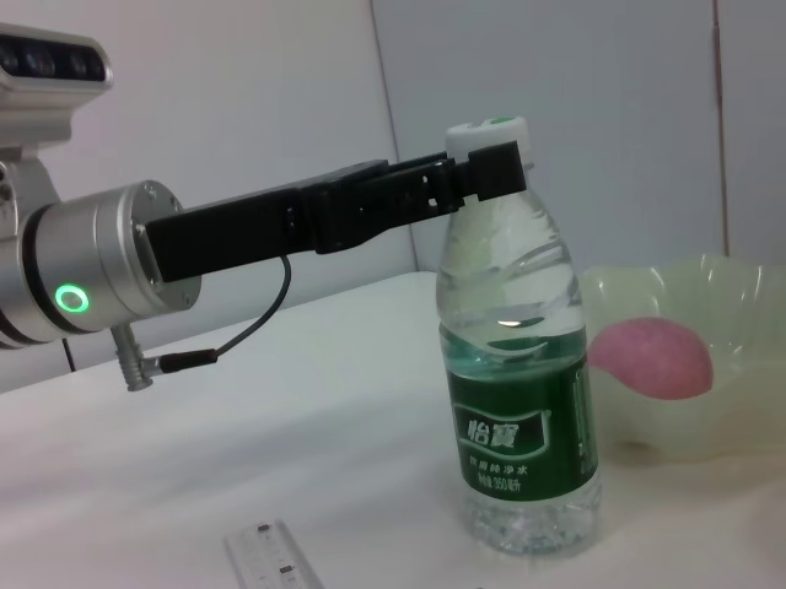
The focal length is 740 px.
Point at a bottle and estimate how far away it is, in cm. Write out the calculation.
Location: (509, 297)
Edges: (448, 384), (584, 364)
Span in pixels = sqrt((584 - 448)^2 + (384 - 364)^2) = 137 px
True span ≈ 5.6 cm
Distance from the camera = focal length * true span / span in pixels = 740 * 5.6 / 137 = 30.2 cm
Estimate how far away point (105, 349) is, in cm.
71.9
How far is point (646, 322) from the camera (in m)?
0.401
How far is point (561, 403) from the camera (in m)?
0.296
